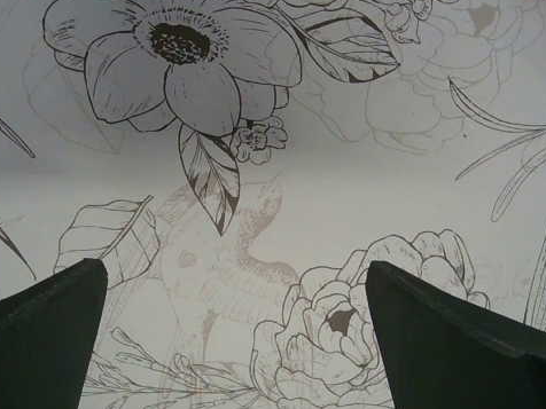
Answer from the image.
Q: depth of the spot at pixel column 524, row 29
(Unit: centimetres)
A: 20.6
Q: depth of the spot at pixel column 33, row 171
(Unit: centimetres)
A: 17.7
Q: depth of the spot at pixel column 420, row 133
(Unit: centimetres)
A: 21.1
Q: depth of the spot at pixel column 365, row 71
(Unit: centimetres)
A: 19.6
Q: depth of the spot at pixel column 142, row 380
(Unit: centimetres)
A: 21.9
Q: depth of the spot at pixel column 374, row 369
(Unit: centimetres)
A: 25.0
